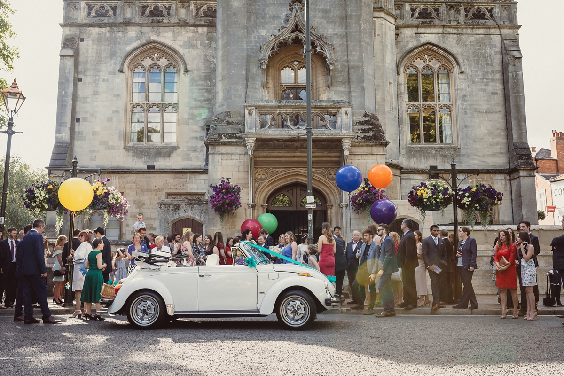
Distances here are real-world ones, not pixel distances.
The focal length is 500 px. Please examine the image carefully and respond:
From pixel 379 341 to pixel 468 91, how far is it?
19.9 m

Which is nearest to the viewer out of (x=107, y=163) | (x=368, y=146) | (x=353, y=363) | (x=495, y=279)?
(x=353, y=363)

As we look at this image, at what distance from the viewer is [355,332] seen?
834 cm

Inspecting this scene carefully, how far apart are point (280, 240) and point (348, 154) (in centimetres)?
507

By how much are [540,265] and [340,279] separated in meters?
6.40

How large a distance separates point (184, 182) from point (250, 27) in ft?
24.5

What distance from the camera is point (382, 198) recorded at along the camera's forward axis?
55.8 feet

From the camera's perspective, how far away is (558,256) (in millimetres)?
10234

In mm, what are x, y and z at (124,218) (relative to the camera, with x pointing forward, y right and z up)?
(22156, -6963, -1359)

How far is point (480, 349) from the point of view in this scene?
6914mm

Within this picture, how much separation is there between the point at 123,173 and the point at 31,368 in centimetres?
1735

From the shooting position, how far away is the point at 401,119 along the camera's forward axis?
24.2m

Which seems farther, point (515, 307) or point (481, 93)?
point (481, 93)

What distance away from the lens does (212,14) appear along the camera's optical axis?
23828mm

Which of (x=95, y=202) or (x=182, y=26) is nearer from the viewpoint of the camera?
(x=95, y=202)

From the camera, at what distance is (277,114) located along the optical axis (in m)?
17.9

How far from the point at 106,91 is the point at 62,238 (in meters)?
12.4

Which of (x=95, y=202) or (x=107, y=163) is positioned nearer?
(x=95, y=202)

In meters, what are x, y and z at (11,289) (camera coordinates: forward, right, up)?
(11.86, -6.39, -2.39)

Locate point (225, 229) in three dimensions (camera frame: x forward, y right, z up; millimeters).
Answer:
(18031, -2018, -1495)

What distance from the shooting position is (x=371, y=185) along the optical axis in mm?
16984

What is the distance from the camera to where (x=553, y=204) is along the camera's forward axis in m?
51.3

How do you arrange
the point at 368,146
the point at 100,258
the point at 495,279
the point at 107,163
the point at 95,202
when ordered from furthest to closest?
1. the point at 107,163
2. the point at 368,146
3. the point at 95,202
4. the point at 495,279
5. the point at 100,258
